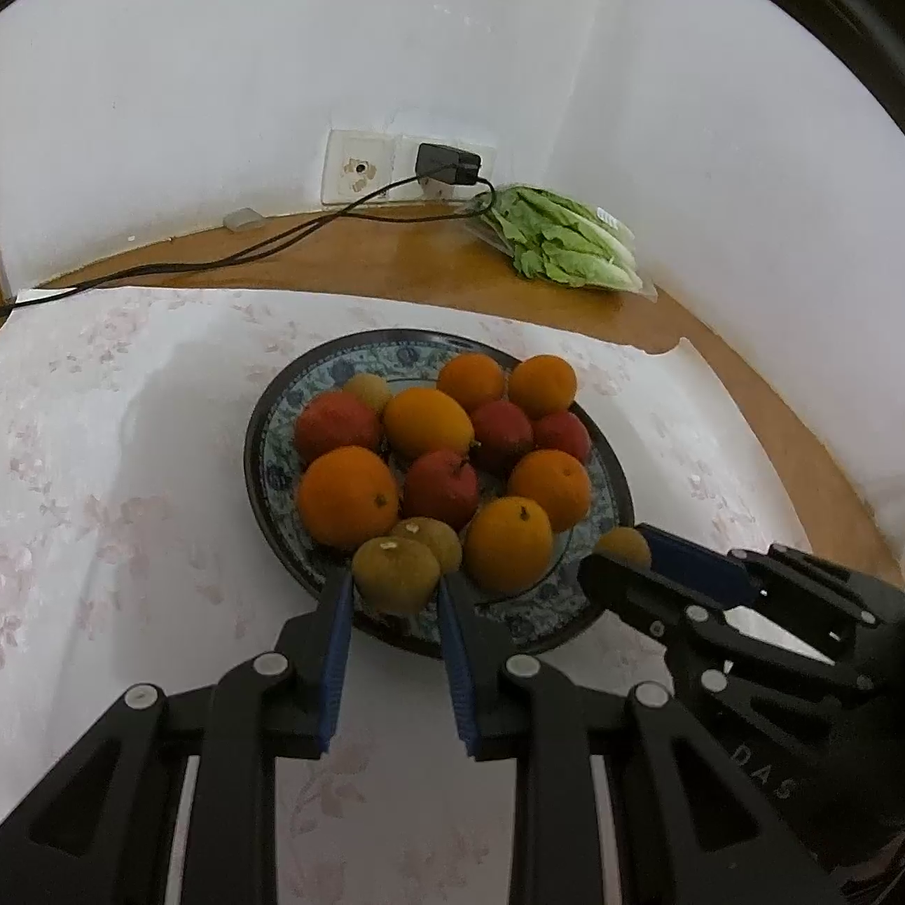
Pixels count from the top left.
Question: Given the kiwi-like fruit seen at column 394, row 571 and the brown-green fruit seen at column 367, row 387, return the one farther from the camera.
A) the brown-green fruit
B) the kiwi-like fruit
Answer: A

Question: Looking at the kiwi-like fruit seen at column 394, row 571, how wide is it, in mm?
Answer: 24 mm

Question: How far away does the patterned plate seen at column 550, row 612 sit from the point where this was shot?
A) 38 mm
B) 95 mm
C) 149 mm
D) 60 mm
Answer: C

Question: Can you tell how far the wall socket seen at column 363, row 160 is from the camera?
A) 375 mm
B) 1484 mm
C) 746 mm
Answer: A

